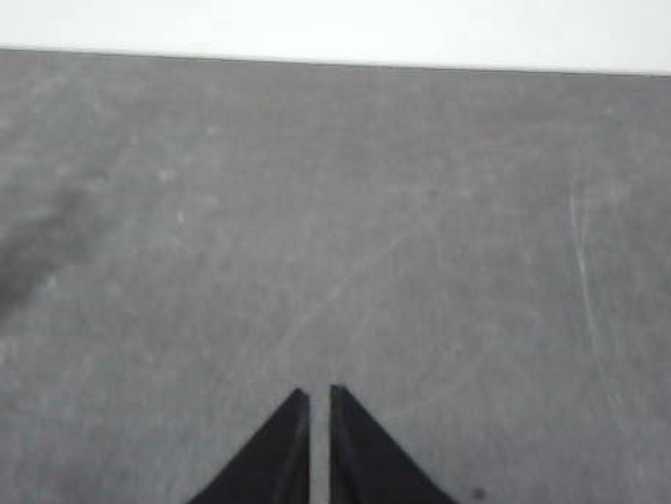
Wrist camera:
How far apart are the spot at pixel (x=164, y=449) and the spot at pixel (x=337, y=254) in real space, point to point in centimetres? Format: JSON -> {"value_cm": 16.3}
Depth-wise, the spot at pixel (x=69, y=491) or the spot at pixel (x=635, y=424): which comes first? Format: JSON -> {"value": "spot at pixel (x=69, y=491)"}
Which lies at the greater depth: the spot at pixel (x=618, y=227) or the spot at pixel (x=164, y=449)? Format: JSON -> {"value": "spot at pixel (x=618, y=227)"}
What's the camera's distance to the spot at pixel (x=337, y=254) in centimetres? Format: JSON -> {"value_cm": 38.8}
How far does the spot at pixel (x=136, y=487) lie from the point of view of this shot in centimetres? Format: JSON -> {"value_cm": 24.7}
